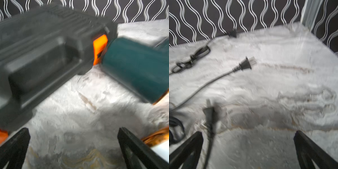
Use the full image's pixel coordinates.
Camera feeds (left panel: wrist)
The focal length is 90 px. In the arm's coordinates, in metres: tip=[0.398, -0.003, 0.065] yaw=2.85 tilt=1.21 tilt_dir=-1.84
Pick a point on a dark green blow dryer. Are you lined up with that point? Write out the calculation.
Dark green blow dryer: pixel (143, 68)
Spot straight below the gripper: (77, 145)
Offset right in the picture ≈ 0.098 m
Offset up in the picture ≈ 0.073 m
Picture right, in the arm's axes = (cos(yaw), sin(yaw)) = (cos(2.85), sin(2.85)) = (-0.958, 0.287)
Picture up, in the arm's axes = (-sin(yaw), cos(yaw)) = (-0.287, -0.958)
Move = offset right × picture right + offset up × picture up = 0.098 × (-0.958, 0.287) + 0.073 × (-0.287, -0.958) = (-0.115, -0.042) m
Goal = tip + move = (0.398, -0.003) + (-0.115, -0.042) = (0.283, -0.045) m
Length of the move = √((-0.115)² + (-0.042)²) = 0.122 m
Lined up (within 0.02 m)? 0.122 ≥ 0.02, so no
